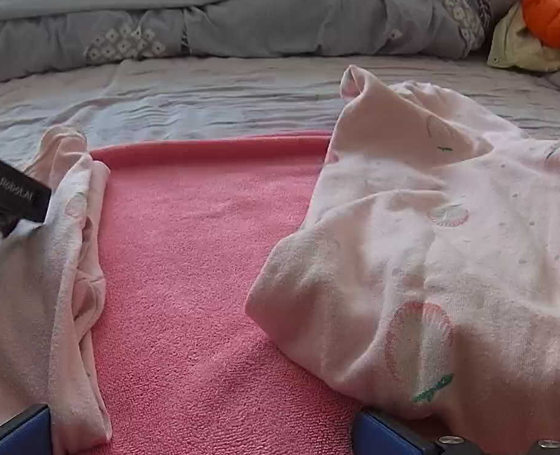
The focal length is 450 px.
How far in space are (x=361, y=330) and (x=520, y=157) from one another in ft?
0.792

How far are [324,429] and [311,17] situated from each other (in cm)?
75.2

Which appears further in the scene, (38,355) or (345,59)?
(345,59)

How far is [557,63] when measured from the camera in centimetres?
78.1

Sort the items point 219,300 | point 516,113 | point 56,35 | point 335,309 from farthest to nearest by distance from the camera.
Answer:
point 56,35
point 516,113
point 219,300
point 335,309

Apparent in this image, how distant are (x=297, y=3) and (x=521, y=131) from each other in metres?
0.507

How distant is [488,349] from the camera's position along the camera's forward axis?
5.09 inches

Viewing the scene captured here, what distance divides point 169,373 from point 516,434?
125 millimetres

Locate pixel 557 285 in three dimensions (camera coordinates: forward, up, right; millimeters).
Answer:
(196, -22, 139)

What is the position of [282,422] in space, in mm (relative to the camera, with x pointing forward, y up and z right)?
(144, -65, 2)

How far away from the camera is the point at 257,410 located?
14.8cm

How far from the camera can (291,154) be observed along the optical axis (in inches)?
14.35

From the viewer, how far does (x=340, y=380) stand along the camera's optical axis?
0.486ft

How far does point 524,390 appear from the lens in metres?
0.120

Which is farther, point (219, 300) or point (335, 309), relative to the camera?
point (219, 300)

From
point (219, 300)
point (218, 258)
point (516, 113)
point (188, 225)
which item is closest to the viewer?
point (219, 300)

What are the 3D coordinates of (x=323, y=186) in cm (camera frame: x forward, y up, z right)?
(29.2, 2.7, 2.8)

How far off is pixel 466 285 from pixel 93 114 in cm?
43.3

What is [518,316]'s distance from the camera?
0.136m

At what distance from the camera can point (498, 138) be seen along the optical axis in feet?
1.227

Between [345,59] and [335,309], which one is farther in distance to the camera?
[345,59]

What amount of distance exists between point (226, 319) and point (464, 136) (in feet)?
0.932

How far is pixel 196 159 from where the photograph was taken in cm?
34.3
